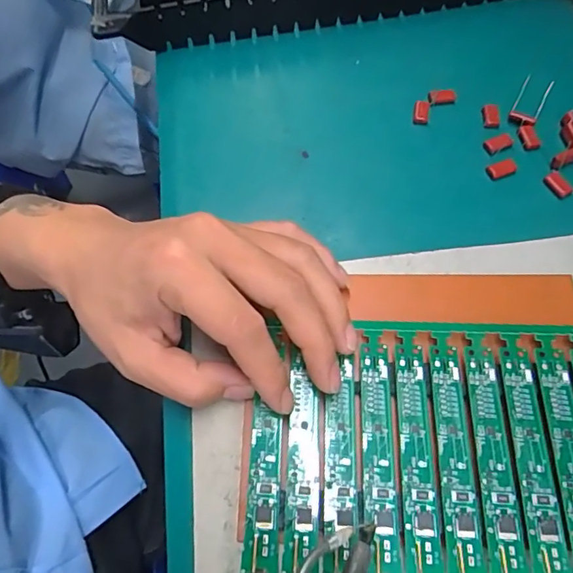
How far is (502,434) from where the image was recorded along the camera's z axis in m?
0.227

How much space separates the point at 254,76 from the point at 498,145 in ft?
0.562

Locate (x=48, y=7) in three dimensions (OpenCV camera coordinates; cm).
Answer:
(-26.4, -31.0, 55.8)

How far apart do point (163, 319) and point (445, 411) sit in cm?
13.7

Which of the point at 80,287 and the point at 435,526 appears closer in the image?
the point at 435,526

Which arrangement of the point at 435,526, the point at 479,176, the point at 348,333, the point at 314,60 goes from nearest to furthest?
1. the point at 435,526
2. the point at 348,333
3. the point at 479,176
4. the point at 314,60

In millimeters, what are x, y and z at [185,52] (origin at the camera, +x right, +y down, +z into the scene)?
(-73, -170, 364)

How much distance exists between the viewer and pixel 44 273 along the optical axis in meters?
0.259

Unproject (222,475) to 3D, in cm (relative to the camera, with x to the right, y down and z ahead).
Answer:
(-3.0, 8.9, 23.5)

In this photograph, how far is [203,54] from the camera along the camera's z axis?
36.4 cm

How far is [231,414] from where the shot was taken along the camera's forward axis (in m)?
0.247

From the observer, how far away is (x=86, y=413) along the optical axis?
0.412m

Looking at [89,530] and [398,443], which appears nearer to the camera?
[398,443]

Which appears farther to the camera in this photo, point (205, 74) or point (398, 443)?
point (205, 74)

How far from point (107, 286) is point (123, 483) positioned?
0.230 meters

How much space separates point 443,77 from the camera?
0.332m

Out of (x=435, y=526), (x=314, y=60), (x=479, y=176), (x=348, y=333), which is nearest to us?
(x=435, y=526)

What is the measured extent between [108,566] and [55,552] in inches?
2.07

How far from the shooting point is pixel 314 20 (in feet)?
1.195

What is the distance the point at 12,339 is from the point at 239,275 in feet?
0.573

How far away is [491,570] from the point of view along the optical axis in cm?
20.3

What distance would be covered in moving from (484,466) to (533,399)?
0.041 meters

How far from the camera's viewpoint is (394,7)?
0.361m
